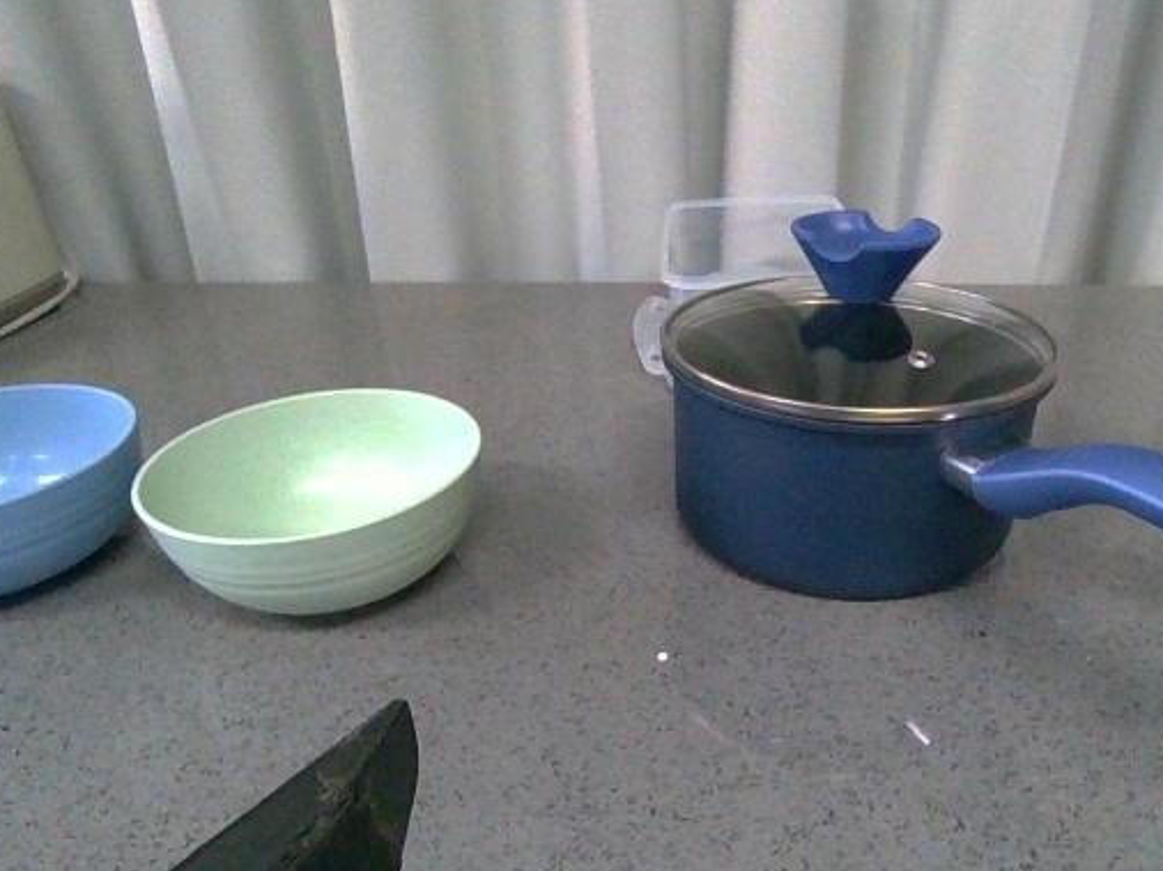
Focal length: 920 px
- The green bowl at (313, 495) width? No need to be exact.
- roughly 12 centimeters
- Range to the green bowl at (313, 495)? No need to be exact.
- Depth: 44 centimeters.
